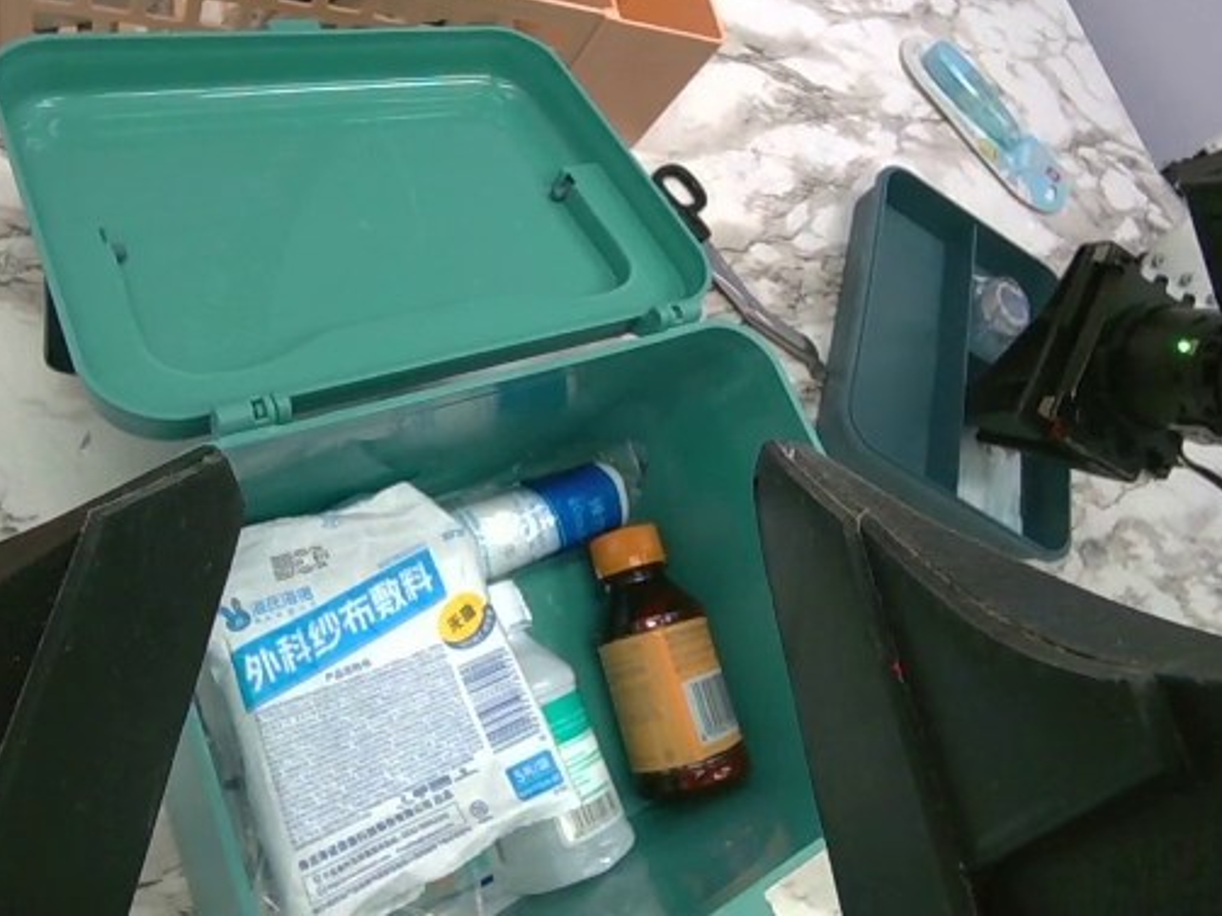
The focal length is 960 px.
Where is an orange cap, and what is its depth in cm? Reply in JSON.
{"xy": [625, 550], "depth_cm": 37.6}
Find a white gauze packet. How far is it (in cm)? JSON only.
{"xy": [394, 739], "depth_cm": 26.8}
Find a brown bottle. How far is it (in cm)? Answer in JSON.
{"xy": [686, 747], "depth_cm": 34.2}
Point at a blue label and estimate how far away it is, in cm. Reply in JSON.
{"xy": [363, 613], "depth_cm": 28.3}
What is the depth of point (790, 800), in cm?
32.3
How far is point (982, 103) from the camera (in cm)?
70.4
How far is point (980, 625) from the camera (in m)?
0.078
